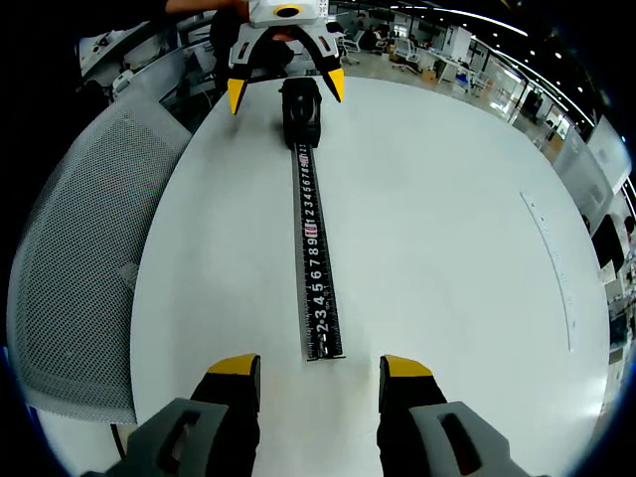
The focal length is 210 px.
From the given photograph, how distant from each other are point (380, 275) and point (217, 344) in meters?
0.144

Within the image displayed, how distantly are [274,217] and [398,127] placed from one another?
23.9 centimetres

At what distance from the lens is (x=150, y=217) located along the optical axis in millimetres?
220

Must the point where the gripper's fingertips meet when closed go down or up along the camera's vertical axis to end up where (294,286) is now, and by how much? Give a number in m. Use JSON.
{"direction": "up", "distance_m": 0.035}

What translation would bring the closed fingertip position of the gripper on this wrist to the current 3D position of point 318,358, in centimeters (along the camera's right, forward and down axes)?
(-0.5, 0.7, 1.1)

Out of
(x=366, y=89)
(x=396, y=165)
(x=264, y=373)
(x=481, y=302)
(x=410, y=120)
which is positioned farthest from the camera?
(x=366, y=89)

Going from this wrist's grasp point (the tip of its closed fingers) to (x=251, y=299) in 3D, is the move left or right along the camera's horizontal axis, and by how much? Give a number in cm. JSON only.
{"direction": "left", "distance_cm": 5.8}

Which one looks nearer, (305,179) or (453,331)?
(453,331)

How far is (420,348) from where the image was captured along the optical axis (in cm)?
14.1

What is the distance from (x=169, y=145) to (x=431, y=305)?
423 millimetres

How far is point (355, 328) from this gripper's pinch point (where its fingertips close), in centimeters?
3.3

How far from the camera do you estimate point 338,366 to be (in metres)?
0.137

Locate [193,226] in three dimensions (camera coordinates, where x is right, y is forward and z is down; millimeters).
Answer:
(-130, 187, -27)

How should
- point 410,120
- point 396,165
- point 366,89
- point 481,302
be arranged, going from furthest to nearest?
point 366,89, point 410,120, point 396,165, point 481,302

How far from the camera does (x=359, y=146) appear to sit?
0.237m

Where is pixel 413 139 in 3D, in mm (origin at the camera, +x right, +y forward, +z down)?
(137, 252, -164)

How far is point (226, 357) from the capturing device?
5.39 inches

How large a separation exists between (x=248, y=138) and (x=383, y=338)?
0.284 meters

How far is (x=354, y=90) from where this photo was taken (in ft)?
1.121

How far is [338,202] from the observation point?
0.198 metres

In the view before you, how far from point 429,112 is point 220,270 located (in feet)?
1.453

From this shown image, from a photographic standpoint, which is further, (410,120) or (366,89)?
(366,89)

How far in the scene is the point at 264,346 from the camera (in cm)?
14.2

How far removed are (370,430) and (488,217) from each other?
0.263 m

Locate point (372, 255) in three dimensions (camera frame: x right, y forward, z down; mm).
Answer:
(44, 175, 3)

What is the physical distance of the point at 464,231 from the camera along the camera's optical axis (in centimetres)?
18.8

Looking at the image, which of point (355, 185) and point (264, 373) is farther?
point (355, 185)
